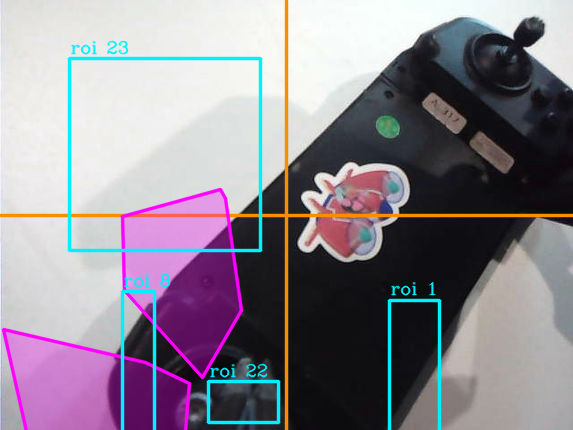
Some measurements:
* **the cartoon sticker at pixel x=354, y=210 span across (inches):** 1.4
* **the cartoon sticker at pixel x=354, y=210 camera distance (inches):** 5.8
